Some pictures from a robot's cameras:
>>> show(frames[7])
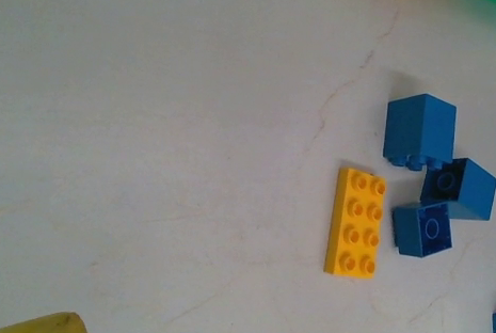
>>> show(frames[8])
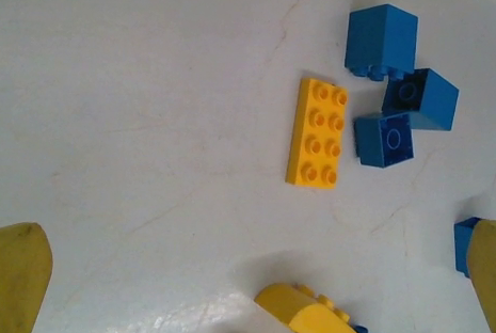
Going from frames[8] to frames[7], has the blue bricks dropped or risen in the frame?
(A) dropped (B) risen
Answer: A
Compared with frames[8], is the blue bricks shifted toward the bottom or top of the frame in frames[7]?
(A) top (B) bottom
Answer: B
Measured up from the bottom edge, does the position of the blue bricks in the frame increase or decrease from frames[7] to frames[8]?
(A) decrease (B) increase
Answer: B
